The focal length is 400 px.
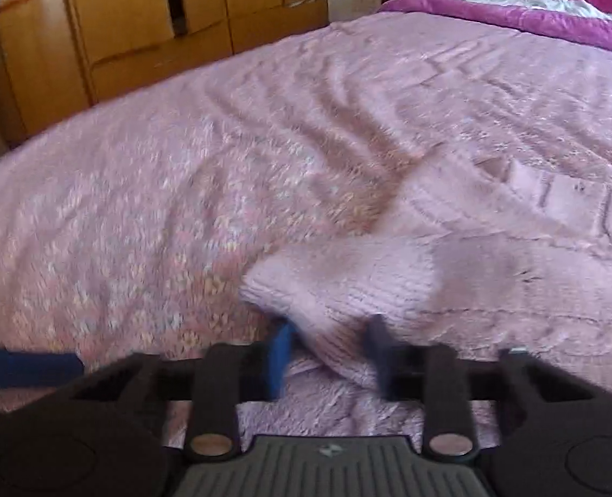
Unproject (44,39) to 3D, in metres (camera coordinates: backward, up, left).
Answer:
(-1.322, 0.884, 1.164)

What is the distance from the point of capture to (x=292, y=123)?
394 millimetres

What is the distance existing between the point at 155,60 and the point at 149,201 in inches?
68.00

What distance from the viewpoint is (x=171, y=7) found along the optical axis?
1564 mm

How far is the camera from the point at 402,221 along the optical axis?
0.729ft

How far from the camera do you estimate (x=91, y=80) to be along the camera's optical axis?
150.7 cm

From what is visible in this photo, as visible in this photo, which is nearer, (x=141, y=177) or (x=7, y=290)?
(x=7, y=290)

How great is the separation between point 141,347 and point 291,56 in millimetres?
621

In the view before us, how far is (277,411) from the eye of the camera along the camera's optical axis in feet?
0.507

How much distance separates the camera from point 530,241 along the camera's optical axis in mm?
192

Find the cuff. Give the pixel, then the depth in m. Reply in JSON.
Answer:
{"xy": [333, 296], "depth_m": 0.157}

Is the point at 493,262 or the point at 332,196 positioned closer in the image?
the point at 493,262

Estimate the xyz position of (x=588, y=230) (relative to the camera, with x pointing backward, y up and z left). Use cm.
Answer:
(-21.3, 1.0, -17.9)

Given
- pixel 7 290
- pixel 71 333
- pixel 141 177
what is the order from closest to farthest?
pixel 71 333 < pixel 7 290 < pixel 141 177

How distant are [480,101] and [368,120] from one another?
0.161 m

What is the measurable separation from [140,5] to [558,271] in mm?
1863

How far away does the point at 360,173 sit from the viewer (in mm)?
295

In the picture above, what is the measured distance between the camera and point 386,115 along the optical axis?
0.392 meters
